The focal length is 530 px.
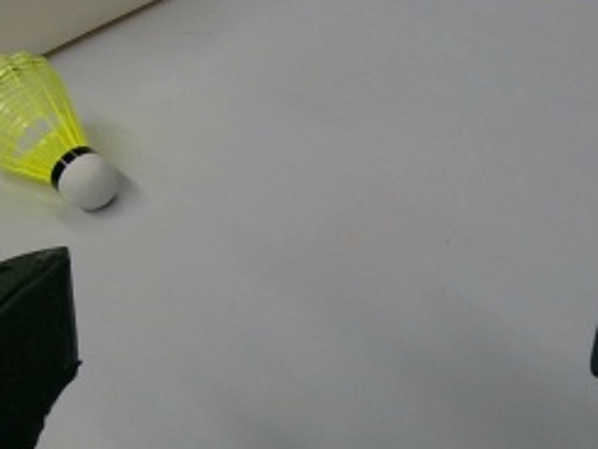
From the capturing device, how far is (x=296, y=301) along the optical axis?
0.666 feet

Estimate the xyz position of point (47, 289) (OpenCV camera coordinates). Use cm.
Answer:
(-3.3, 0.9, 6.9)

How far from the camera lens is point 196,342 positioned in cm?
19.6

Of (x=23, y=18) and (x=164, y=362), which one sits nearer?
(x=164, y=362)

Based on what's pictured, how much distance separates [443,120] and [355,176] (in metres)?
0.06

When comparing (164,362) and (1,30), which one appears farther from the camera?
(1,30)

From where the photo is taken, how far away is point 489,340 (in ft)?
0.60

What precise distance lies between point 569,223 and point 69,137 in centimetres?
22.4

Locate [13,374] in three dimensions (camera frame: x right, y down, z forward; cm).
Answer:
(-3.4, 1.8, 6.2)

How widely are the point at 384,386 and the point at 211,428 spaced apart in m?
0.06

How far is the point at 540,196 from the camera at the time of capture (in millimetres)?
225

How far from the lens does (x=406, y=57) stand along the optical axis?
1.047 feet

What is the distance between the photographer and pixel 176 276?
21.9 centimetres

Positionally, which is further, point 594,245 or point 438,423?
point 594,245

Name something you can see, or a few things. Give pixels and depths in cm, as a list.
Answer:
- shuttlecock [32, 137]: 24.5 cm

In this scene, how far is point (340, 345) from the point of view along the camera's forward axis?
0.616ft

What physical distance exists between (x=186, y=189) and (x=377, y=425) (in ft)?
0.47

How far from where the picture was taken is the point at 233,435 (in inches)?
6.68
